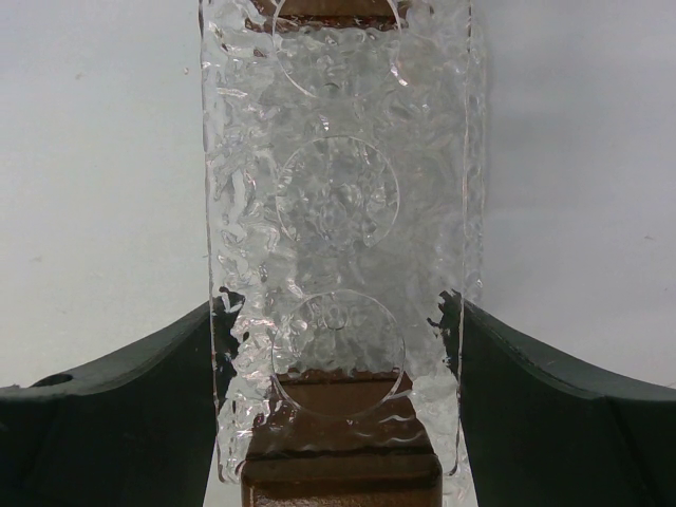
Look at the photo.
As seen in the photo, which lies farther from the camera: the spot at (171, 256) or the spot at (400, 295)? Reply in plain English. The spot at (171, 256) sits farther back.
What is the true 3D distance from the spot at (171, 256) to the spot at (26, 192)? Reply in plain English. Roughly 7.1 cm.
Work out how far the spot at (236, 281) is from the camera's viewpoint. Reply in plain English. I'd say 11.6 cm.
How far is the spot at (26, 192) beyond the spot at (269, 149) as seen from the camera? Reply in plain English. Looks like 7.2 cm.
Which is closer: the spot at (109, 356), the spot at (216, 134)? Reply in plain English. The spot at (109, 356), by the look of it.
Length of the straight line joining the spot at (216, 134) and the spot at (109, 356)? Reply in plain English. I'd say 6.2 cm.
